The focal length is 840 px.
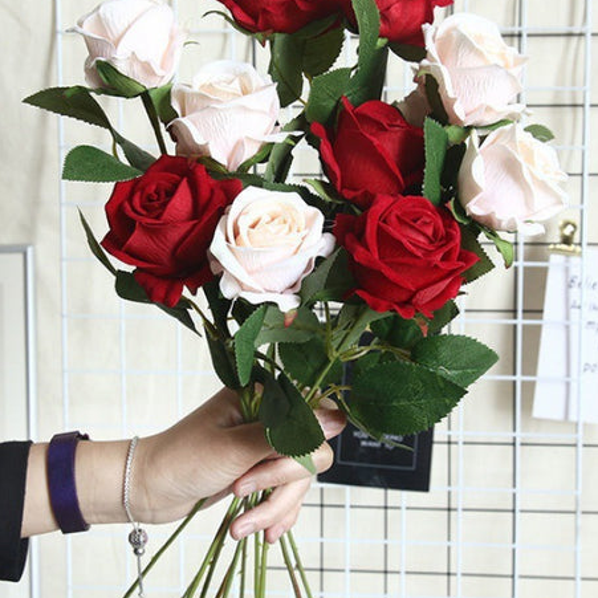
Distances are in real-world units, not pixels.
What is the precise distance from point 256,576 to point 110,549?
24.4 inches

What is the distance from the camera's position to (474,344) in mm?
556

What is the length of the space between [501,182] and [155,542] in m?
0.89

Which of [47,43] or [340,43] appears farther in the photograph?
[47,43]

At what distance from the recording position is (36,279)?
3.72ft

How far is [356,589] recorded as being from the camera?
1.18 metres

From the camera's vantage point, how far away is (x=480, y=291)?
1097 millimetres

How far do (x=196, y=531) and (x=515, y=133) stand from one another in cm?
85

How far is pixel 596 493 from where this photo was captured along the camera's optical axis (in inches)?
44.4

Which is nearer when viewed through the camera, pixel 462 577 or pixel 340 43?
pixel 340 43

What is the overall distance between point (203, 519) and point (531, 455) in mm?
454

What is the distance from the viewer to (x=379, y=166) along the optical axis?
19.0 inches

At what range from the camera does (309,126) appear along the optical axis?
0.55 metres

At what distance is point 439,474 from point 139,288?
705 mm

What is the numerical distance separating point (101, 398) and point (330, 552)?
1.25 feet

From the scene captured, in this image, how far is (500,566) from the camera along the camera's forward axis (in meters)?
1.15

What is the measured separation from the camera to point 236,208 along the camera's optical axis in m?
0.46

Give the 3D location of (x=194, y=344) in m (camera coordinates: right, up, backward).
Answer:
(-0.14, -0.06, -1.13)

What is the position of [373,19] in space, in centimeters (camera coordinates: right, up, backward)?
(5, 17, -51)

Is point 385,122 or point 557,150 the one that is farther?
point 557,150

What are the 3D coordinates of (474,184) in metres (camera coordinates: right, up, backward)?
(0.10, 0.07, -0.48)
